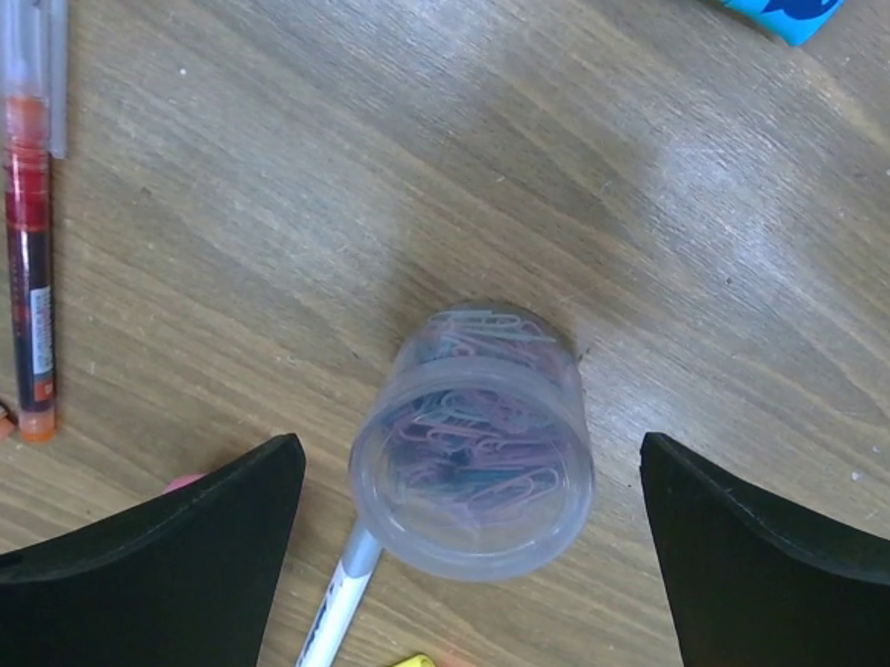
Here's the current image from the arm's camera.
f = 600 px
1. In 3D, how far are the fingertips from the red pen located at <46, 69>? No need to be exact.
Approximately 146 mm.
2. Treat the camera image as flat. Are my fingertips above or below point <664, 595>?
Above.
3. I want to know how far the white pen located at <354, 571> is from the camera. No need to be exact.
Approximately 214 mm.
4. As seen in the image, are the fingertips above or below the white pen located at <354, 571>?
Above.
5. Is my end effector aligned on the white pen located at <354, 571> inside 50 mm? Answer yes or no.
No.
